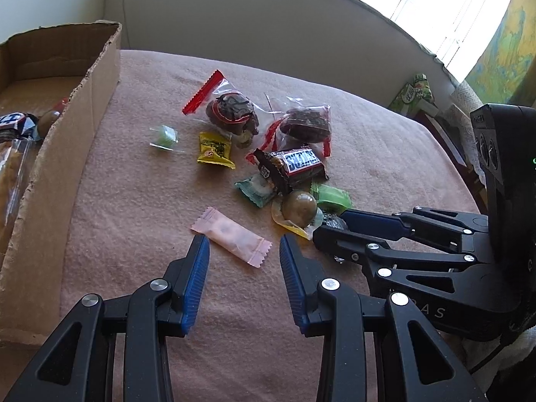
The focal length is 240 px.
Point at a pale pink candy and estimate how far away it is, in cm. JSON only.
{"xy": [244, 243], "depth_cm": 14.3}
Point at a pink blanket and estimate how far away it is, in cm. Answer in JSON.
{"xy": [244, 364], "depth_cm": 9.8}
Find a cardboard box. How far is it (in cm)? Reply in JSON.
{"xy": [88, 56], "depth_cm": 18.4}
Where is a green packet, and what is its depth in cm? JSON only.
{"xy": [333, 200], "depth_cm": 18.6}
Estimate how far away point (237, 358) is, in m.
0.10
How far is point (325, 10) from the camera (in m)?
0.57
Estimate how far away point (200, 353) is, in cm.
9.7
